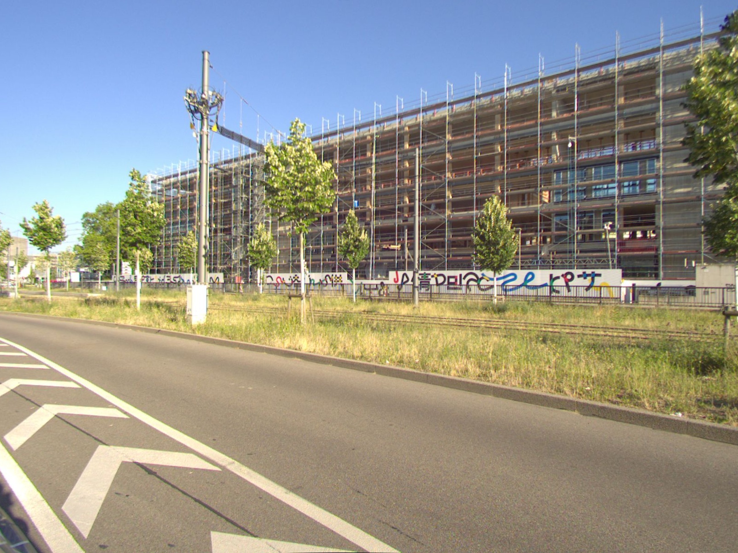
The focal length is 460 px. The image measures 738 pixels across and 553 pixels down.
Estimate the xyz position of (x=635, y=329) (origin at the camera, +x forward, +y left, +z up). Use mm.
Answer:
(17411, -9762, -1897)

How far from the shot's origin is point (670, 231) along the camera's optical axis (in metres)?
38.3

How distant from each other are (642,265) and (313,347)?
38398 millimetres

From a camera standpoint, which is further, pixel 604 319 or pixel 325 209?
pixel 604 319

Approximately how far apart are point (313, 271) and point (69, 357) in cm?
5259

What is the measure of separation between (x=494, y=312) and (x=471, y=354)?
16.1 metres

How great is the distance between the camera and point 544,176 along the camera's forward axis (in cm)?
4470

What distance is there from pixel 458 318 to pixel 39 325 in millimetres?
17275

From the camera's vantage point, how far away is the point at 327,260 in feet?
196

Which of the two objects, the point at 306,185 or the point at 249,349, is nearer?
the point at 249,349

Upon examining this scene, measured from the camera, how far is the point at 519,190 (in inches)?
2016

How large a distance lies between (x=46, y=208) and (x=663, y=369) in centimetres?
2924

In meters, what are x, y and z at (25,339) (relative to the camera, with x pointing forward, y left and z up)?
(11.77, 9.10, -1.62)

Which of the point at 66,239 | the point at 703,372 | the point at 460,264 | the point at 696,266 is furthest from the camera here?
the point at 460,264

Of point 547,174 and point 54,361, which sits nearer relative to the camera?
point 54,361

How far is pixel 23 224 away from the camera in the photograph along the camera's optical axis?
24463 millimetres

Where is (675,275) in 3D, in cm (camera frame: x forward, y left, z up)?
(3804, -2445, 6)

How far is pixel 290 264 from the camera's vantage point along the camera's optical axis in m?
61.6

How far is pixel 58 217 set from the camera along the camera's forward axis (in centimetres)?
2544

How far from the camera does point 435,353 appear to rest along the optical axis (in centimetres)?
909

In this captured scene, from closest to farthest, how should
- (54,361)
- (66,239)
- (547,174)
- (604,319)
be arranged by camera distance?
(54,361)
(604,319)
(66,239)
(547,174)

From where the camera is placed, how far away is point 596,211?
41287 millimetres

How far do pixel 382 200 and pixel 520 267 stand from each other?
22.6 meters
